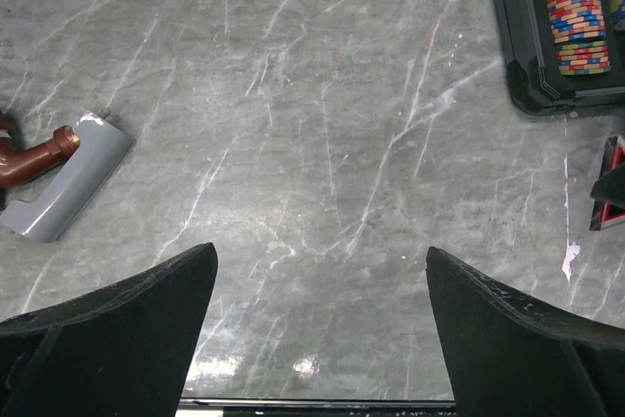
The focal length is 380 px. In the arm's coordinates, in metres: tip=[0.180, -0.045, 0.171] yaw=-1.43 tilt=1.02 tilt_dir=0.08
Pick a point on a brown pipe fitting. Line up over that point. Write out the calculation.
Brown pipe fitting: pixel (7, 167)
Going straight down, the gripper lands at: (306, 256)
Error right in the image ≈ -0.228 m
Error up in the image ≈ 0.063 m
Image right, in the arm's axes = (cos(yaw), sin(yaw)) = (cos(-1.43), sin(-1.43)) = (0.140, -0.990)
Image up, in the arm's axes = (-sin(yaw), cos(yaw)) = (0.990, 0.140)
Move = error right × image right + error up × image up = -0.228 × (0.140, -0.990) + 0.063 × (0.990, 0.140) = (0.030, 0.235) m
Target = tip + move = (0.180, -0.045) + (0.030, 0.235) = (0.210, 0.190) m
Distance to move = √(0.030² + 0.235²) = 0.237 m
Lined up before the move (within 0.02 m)? 0.237 ≥ 0.02, so no
